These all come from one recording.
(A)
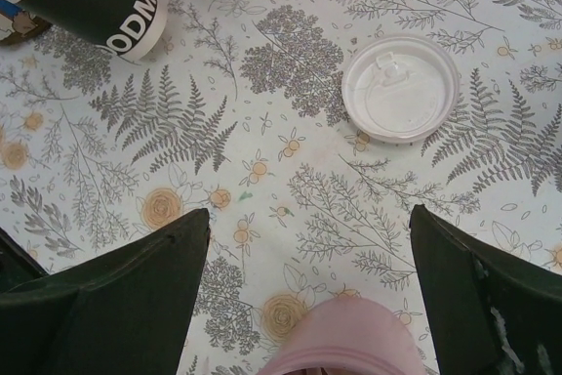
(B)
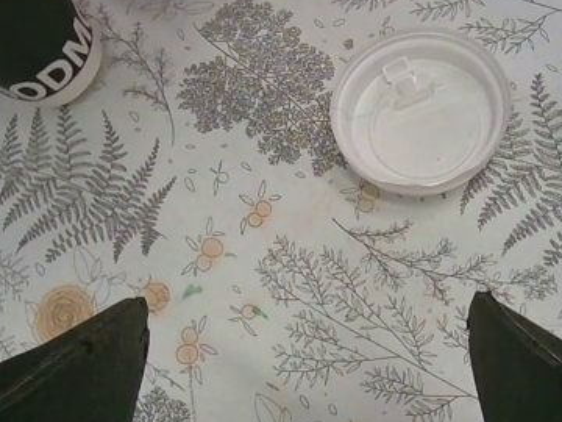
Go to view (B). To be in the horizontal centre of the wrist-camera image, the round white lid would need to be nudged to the left.
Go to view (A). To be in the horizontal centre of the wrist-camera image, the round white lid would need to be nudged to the left.
